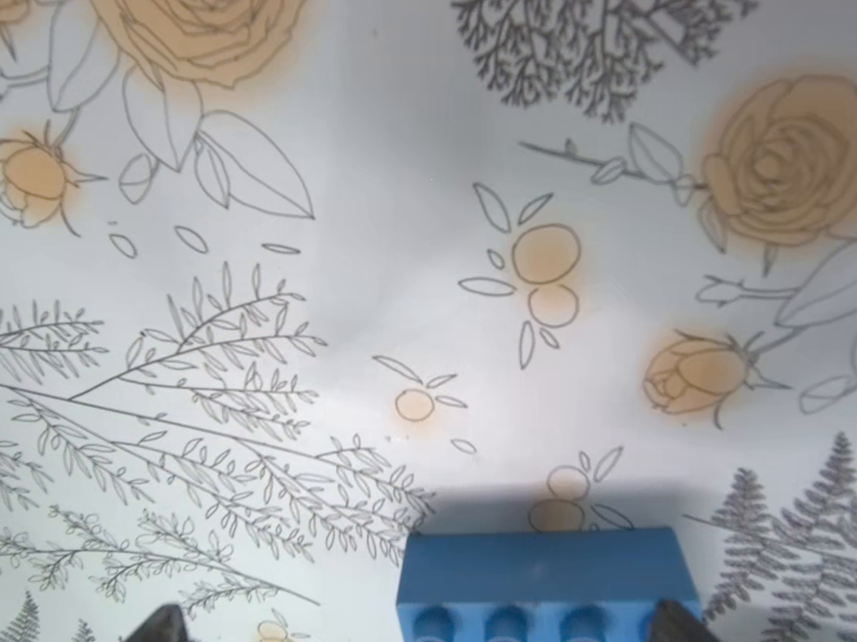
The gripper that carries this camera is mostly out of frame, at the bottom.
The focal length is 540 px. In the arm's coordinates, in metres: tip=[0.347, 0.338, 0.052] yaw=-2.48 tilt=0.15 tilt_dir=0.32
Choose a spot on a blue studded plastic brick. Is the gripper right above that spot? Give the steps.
Blue studded plastic brick: at (525, 613)
Where the gripper would land: (436, 486)
Gap right in the image ≈ 0.021 m
Gap up in the image ≈ -0.014 m
Image right, in the arm's axes = (cos(yaw), sin(yaw)) = (cos(-2.48), sin(-2.48)) = (-0.789, -0.614)
Image up, in the arm's axes = (-sin(yaw), cos(yaw)) = (0.614, -0.789)
Move = gap right · image right + gap up · image up = 0.021 · (-0.789, -0.614) + (-0.014) · (0.614, -0.789) = (-0.025, -0.002) m
Target = tip + move = (0.347, 0.338) + (-0.025, -0.002) = (0.322, 0.336) m
Length of the move = √((-0.025)² + (-0.002)²) = 0.025 m
Lined up (within 0.02 m)? 0.025 ≥ 0.02, so no
